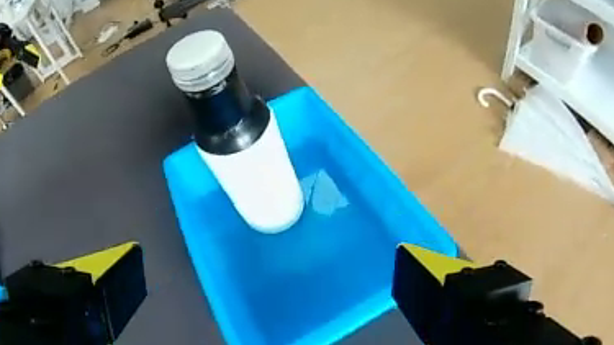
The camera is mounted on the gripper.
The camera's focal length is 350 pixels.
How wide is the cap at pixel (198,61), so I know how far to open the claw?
About 3.9 cm across.
